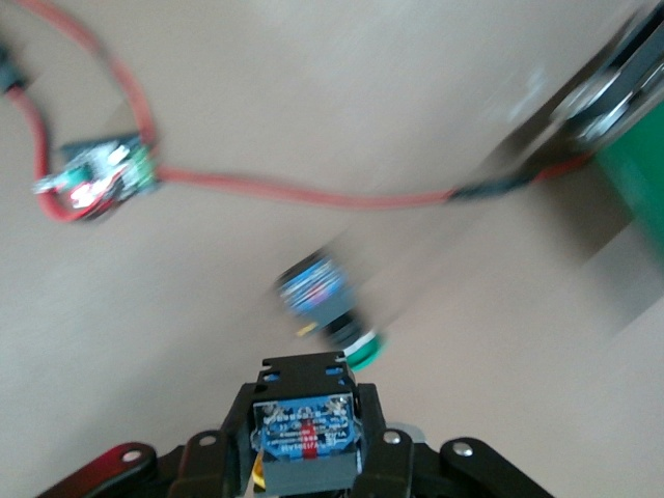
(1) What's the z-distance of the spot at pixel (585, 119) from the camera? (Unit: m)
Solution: 0.21
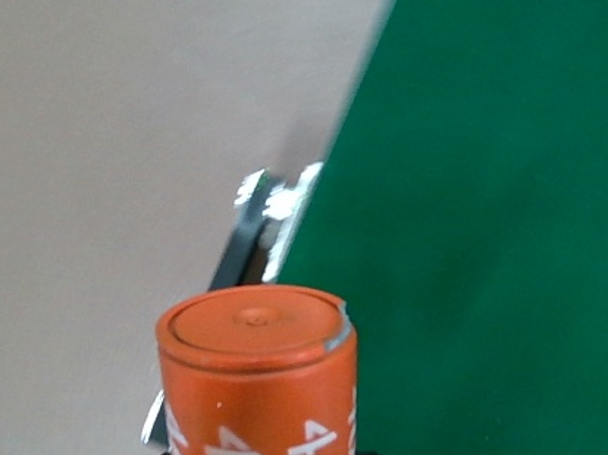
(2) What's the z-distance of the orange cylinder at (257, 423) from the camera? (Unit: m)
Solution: 0.11
